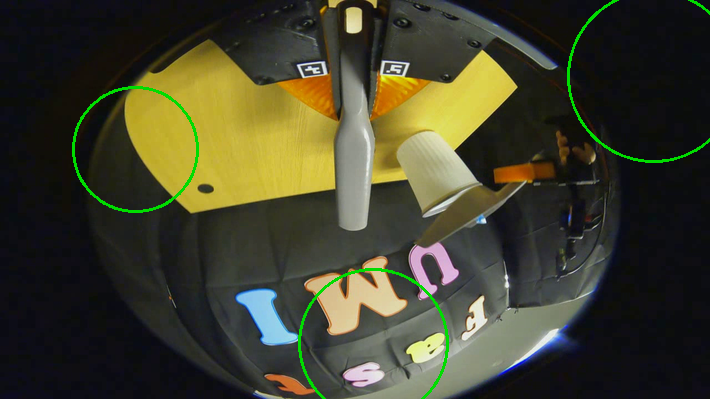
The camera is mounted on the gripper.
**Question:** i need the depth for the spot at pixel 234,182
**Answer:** approx. 15.9 inches

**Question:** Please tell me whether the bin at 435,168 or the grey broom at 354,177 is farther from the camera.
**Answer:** the bin

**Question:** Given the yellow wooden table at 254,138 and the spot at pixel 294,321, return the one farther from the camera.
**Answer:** the spot at pixel 294,321

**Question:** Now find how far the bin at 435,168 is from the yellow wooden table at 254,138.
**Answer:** approx. 16.9 inches

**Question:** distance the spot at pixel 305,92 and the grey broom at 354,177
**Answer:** approx. 3.1 inches

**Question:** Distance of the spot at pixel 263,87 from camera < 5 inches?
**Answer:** no

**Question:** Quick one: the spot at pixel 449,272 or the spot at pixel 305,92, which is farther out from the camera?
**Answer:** the spot at pixel 449,272

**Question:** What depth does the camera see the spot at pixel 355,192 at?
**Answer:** approx. 5.7 inches

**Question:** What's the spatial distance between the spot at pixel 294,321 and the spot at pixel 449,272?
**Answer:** approx. 25.7 inches

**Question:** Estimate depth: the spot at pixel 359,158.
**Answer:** approx. 5.0 inches

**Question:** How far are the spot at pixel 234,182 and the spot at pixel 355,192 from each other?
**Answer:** approx. 16.4 inches

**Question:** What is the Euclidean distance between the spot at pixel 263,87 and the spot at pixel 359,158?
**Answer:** approx. 9.4 inches

